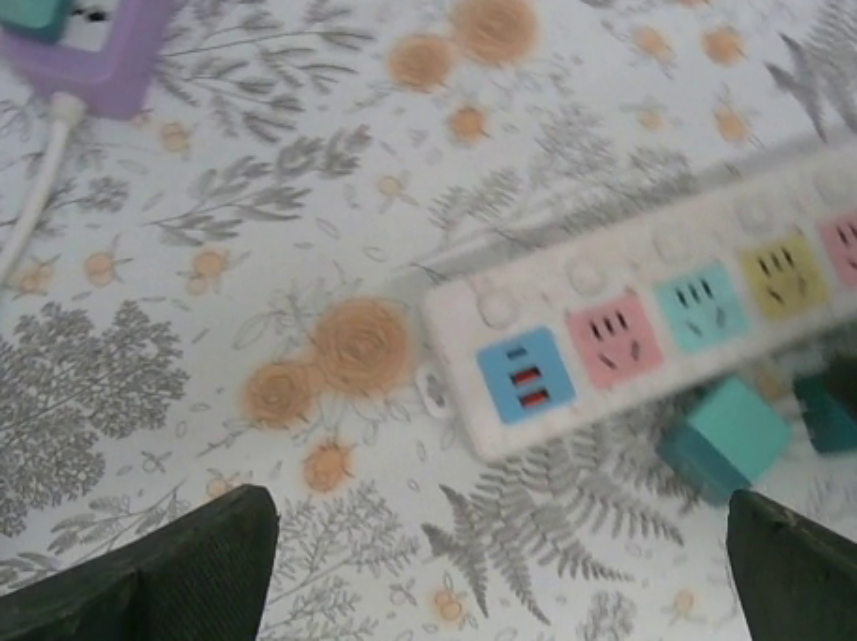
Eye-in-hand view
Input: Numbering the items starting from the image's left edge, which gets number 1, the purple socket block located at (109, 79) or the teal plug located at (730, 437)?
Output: the purple socket block
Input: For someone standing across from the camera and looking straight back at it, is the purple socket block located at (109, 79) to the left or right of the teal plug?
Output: right
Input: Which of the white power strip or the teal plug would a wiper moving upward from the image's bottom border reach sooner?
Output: the teal plug
